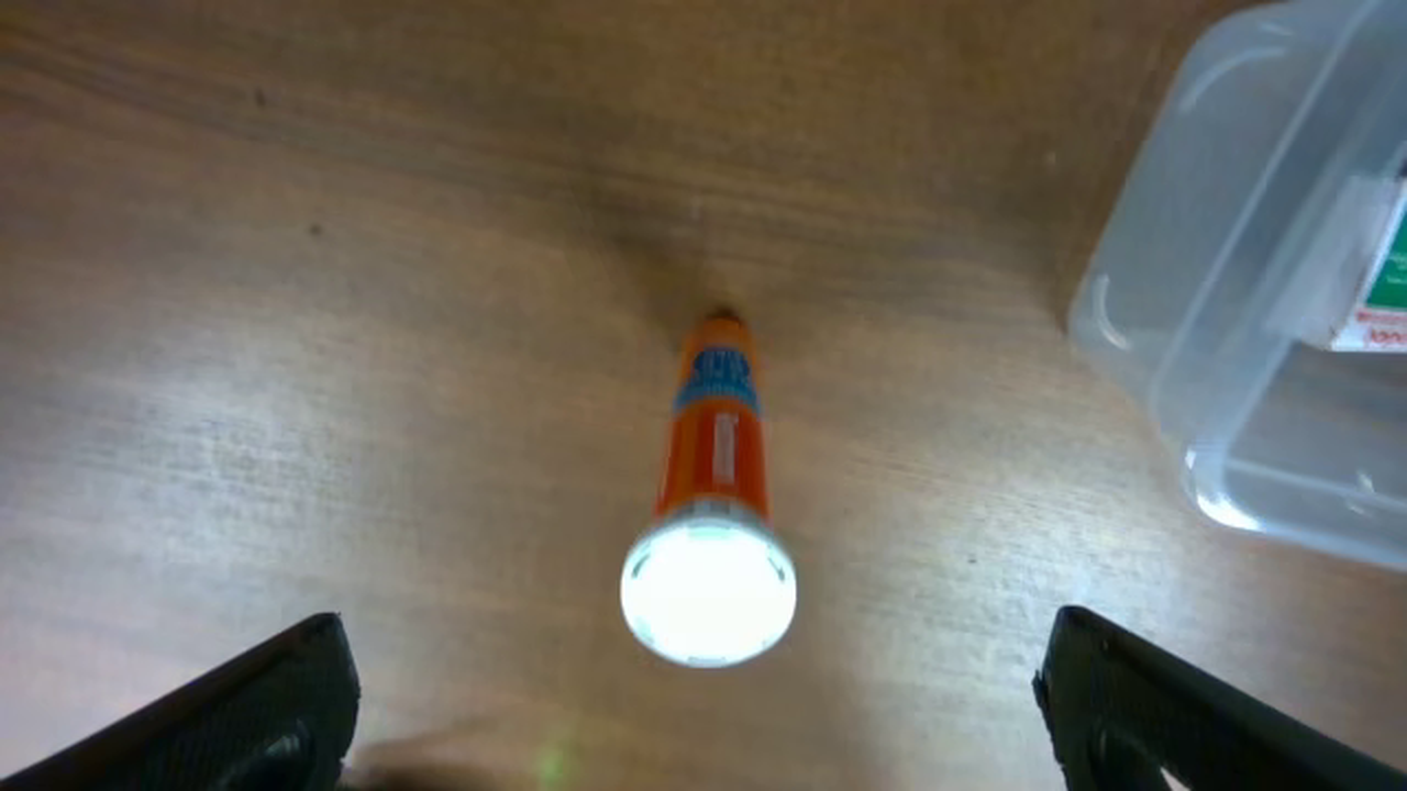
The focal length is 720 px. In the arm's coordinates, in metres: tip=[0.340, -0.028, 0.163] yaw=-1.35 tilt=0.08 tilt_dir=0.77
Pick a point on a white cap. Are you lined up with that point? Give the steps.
White cap: pixel (711, 574)
Spot straight below the gripper: (723, 315)
Offset right in the image ≈ 0.000 m
Offset up in the image ≈ -0.016 m
Image right, in the arm's axes = (cos(yaw), sin(yaw)) = (cos(-1.35), sin(-1.35)) = (0.219, -0.976)
Image up, in the arm's axes = (-sin(yaw), cos(yaw)) = (0.976, 0.219)
Move = offset right · image right + offset up · image up = 0.000 · (0.219, -0.976) + (-0.016) · (0.976, 0.219) = (-0.016, -0.004) m
Target = tip + move = (0.340, -0.028) + (-0.016, -0.004) = (0.324, -0.032) m
Distance to move = √((-0.016)² + (-0.004)²) = 0.016 m
Lined up (within 0.02 m)? 0.016 < 0.02, so yes
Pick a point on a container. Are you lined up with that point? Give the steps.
Container: pixel (1254, 212)
Spot straight below the gripper: (723, 315)
Offset right in the image ≈ 0.127 m
Offset up in the image ≈ 0.045 m
Image right, in the arm's axes = (cos(yaw), sin(yaw)) = (cos(-1.35), sin(-1.35)) = (0.219, -0.976)
Image up, in the arm's axes = (-sin(yaw), cos(yaw)) = (0.976, 0.219)
Move = offset right · image right + offset up · image up = 0.127 · (0.219, -0.976) + 0.045 · (0.976, 0.219) = (0.072, -0.114) m
Target = tip + move = (0.340, -0.028) + (0.072, -0.114) = (0.412, -0.142) m
Distance to move = √(0.072² + (-0.114)²) = 0.135 m
Lined up (within 0.02 m)? 0.135 ≥ 0.02, so no
